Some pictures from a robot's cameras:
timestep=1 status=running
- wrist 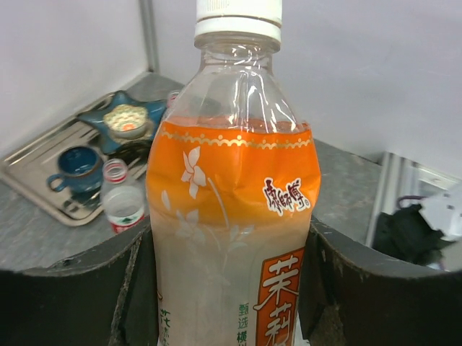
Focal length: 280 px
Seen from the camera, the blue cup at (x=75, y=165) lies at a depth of 56.1 cm.
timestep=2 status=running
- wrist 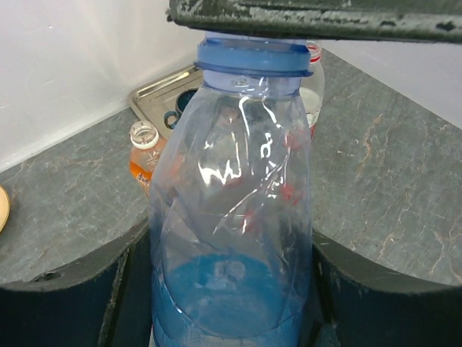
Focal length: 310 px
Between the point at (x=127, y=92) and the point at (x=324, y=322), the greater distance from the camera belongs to the point at (x=127, y=92).
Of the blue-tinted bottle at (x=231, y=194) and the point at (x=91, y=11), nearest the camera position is the blue-tinted bottle at (x=231, y=194).
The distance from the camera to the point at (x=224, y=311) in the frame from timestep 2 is 8.7 cm.
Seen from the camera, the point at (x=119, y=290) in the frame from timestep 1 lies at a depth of 7.5 cm.
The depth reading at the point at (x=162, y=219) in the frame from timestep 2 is 9.6 cm.
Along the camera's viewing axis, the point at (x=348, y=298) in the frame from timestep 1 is 7.0 cm out.
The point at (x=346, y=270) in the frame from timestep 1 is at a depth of 7.2 cm.
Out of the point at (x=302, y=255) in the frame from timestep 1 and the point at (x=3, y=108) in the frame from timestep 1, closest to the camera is the point at (x=302, y=255) in the frame from timestep 1.
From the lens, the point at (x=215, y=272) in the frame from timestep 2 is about 8.7 cm away.
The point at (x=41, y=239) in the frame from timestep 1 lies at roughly 49.4 cm from the camera.
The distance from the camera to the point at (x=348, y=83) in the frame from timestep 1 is 65.6 cm.
